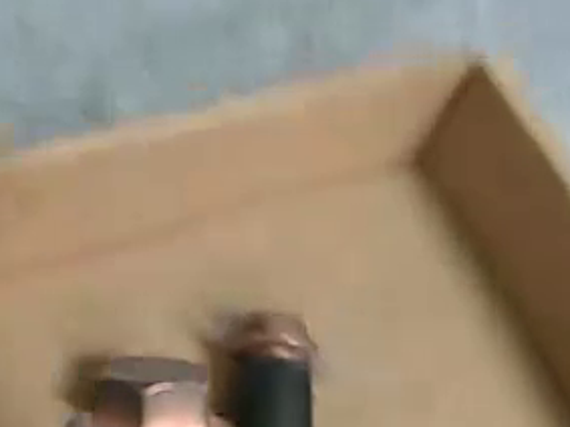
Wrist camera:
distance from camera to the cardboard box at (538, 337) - 9 inches
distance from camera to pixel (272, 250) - 10 inches
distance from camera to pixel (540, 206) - 9 inches
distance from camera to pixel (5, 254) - 9 inches
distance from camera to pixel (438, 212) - 10 inches
